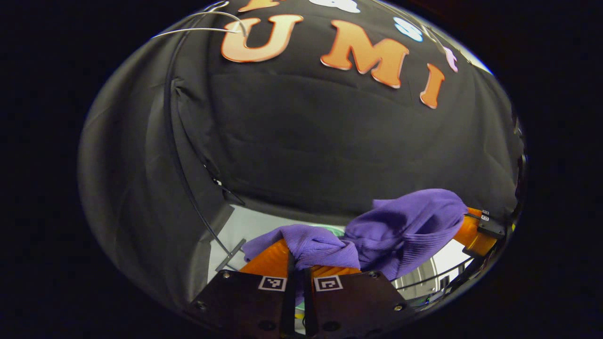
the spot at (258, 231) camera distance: 90 cm
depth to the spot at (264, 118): 59 cm
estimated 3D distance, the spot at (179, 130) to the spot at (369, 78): 86 cm
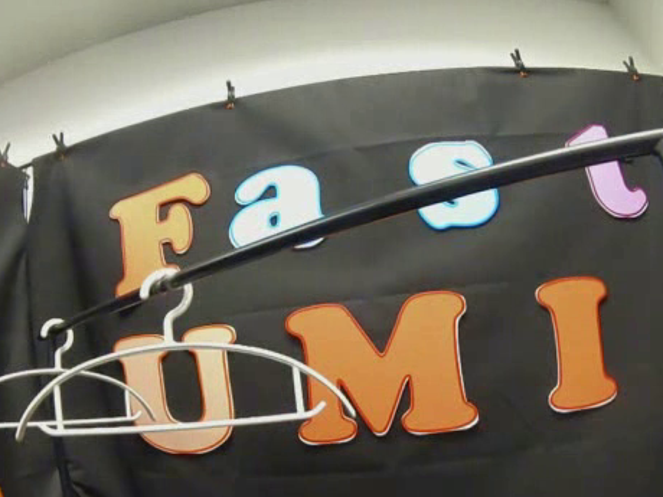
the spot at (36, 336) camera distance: 107 cm
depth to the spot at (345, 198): 109 cm
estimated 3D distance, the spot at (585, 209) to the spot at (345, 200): 59 cm
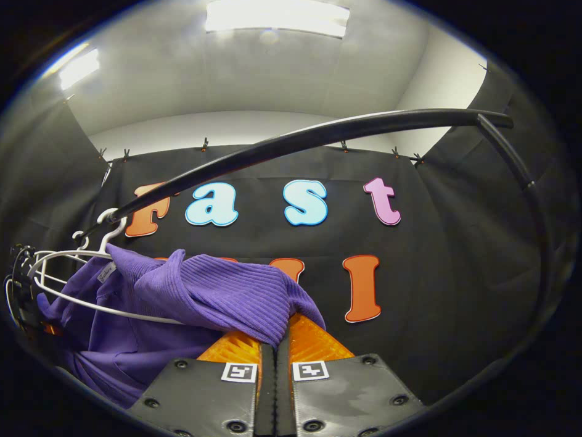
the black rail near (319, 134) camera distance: 14 cm
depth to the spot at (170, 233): 72 cm
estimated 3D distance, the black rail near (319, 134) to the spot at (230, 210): 74 cm
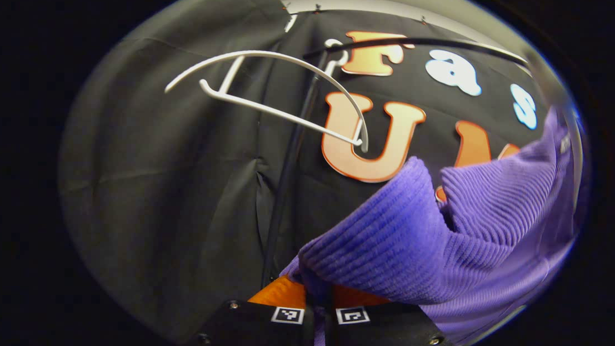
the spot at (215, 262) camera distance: 53 cm
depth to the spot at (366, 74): 52 cm
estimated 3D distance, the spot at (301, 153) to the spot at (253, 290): 81 cm
